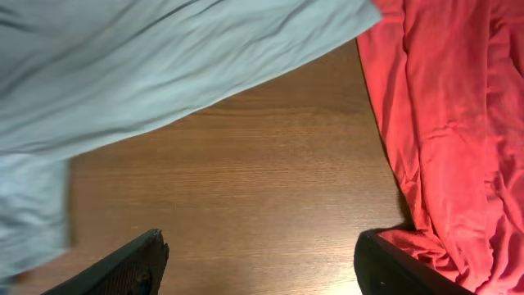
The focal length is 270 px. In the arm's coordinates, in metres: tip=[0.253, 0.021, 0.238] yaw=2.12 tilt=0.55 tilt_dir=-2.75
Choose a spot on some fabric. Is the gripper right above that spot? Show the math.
Fabric: pixel (440, 50)
Going straight down, the gripper lands at: (241, 195)
Offset right in the picture ≈ 0.270 m
Offset up in the picture ≈ 0.199 m
Picture right, in the arm's axes = (cos(yaw), sin(yaw)) = (cos(2.12), sin(2.12)) = (-0.522, 0.853)
Picture up, in the arm's axes = (-sin(yaw), cos(yaw)) = (-0.853, -0.522)
Move = offset right × picture right + offset up × picture up = 0.270 × (-0.522, 0.853) + 0.199 × (-0.853, -0.522) = (-0.311, 0.126) m
Target = tip + move = (0.253, 0.021) + (-0.311, 0.126) = (-0.058, 0.147) m
Distance to move = √((-0.311)² + 0.126²) = 0.336 m
Lined up (within 0.02 m)? 0.336 ≥ 0.02, so no
